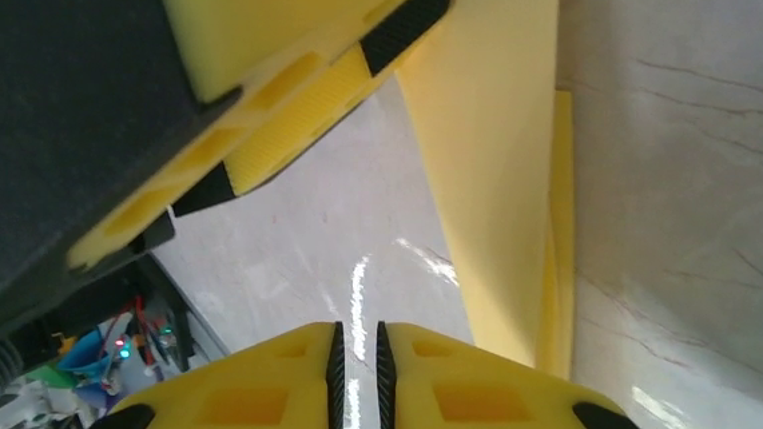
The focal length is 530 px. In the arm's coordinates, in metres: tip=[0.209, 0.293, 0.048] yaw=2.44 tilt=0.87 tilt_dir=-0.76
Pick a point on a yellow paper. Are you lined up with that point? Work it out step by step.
Yellow paper: pixel (479, 82)
Going straight down, the gripper lands at: (493, 261)
Gap right in the image ≈ -0.008 m
Gap up in the image ≈ 0.039 m
Image right, in the arm's axes = (cos(yaw), sin(yaw)) = (cos(2.44), sin(2.44)) = (-0.764, 0.645)
Image up, in the arm's axes = (-sin(yaw), cos(yaw)) = (-0.645, -0.764)
Move = gap right × image right + gap up × image up = -0.008 × (-0.764, 0.645) + 0.039 × (-0.645, -0.764) = (-0.019, -0.035) m
Goal = tip + move = (0.209, 0.293) + (-0.019, -0.035) = (0.190, 0.258) m
Distance to move = √((-0.019)² + (-0.035)²) = 0.040 m
Lined up (within 0.02 m)? 0.040 ≥ 0.02, so no
